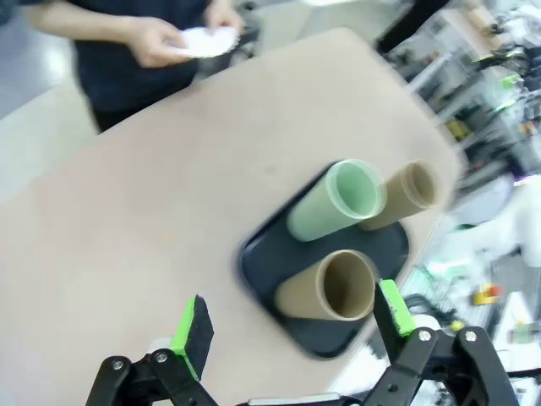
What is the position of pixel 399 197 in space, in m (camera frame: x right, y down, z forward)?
(0.214, -0.015, 0.475)

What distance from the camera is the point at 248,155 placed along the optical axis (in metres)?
0.562

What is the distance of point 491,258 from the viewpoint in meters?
0.699

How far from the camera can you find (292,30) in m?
2.216

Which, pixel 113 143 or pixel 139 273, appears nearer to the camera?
pixel 139 273

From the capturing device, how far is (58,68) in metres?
1.425

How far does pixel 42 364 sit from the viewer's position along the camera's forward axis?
313 mm

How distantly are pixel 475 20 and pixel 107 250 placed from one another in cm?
265.8

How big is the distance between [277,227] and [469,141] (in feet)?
7.098

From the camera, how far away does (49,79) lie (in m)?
1.383

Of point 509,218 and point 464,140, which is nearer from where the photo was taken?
point 509,218

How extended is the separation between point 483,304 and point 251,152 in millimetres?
903

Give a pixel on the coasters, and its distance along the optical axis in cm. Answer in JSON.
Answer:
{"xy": [203, 39], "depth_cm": 46.9}

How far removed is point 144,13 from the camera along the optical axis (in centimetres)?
45.1

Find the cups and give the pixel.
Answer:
(338,203)

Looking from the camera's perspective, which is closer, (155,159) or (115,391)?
(115,391)

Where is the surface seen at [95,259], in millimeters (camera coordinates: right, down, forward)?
(-263, 79, 404)

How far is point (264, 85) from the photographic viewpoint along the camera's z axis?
2.101 ft

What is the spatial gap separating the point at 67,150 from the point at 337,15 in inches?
105.19
